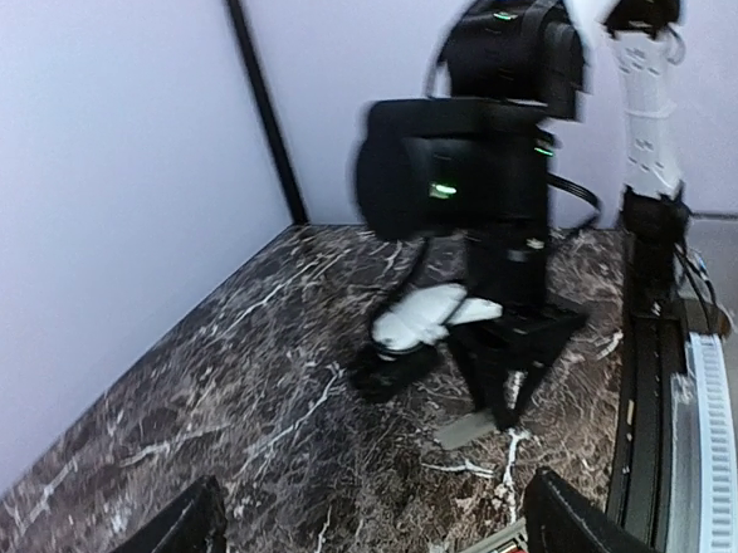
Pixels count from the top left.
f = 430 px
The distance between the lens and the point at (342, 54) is 78.0 centimeters.
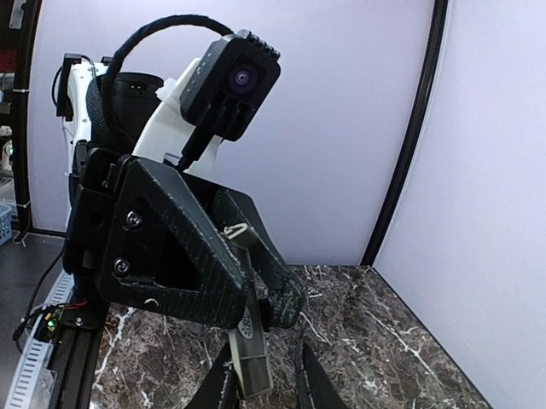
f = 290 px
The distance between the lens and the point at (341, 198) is 80.9 centimeters.
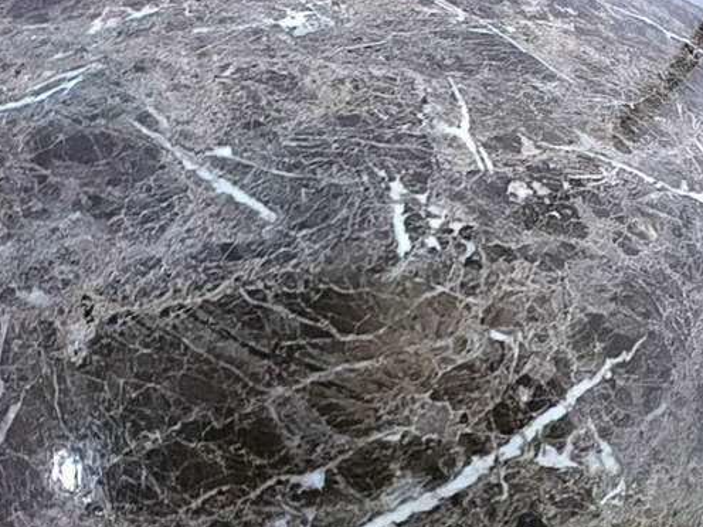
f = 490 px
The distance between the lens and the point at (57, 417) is 14.0 centimeters.
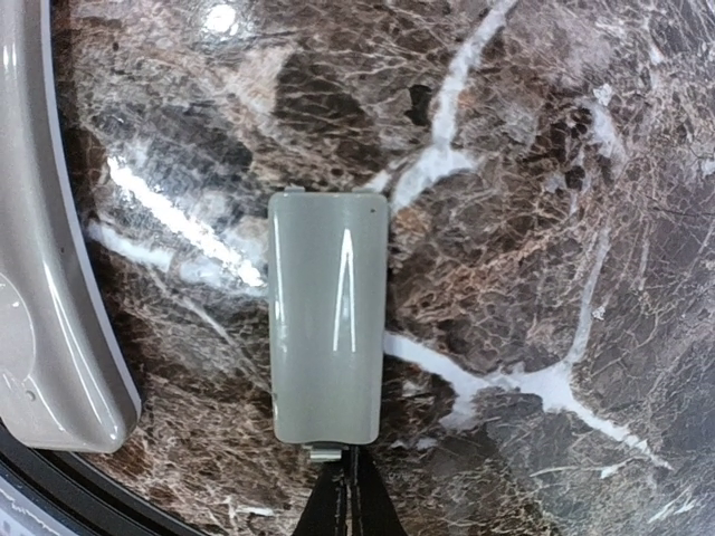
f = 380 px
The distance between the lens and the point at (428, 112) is 7.2 centimeters.
